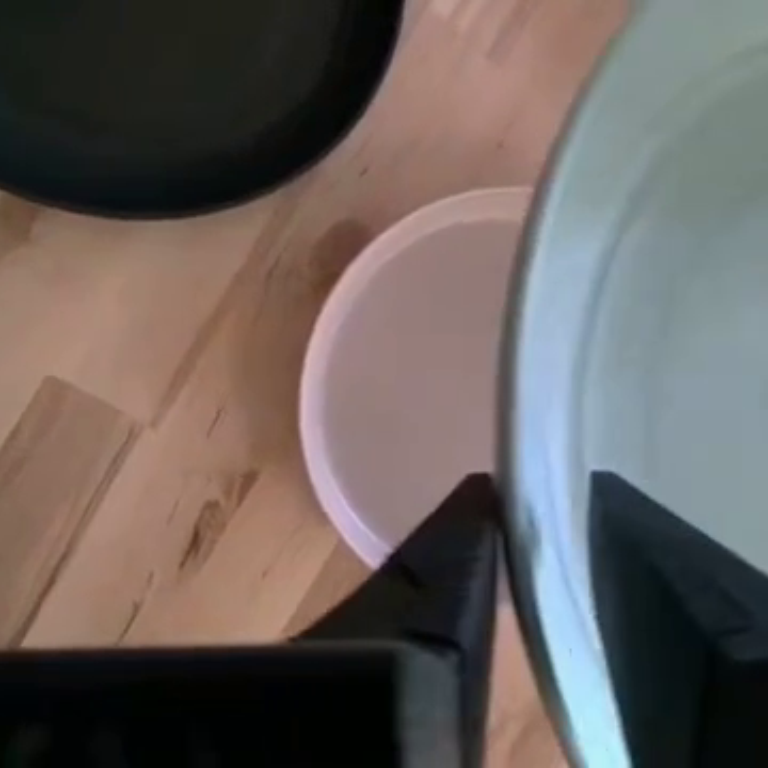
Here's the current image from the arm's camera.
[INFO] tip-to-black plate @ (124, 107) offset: Left: 144 mm, up: 62 mm, forward: 178 mm.
